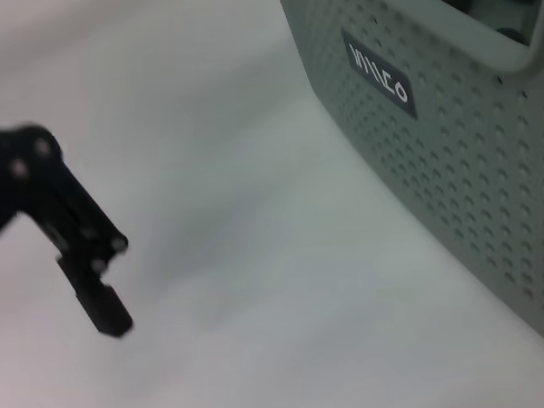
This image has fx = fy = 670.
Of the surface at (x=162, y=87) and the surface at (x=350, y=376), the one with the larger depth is the surface at (x=162, y=87).
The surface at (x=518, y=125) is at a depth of 19.9 cm.
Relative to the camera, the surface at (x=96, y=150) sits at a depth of 48.5 cm.
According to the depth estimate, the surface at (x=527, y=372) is 28.3 cm from the camera.
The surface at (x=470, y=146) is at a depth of 23.6 cm.
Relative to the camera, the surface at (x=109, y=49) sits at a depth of 57.2 cm.
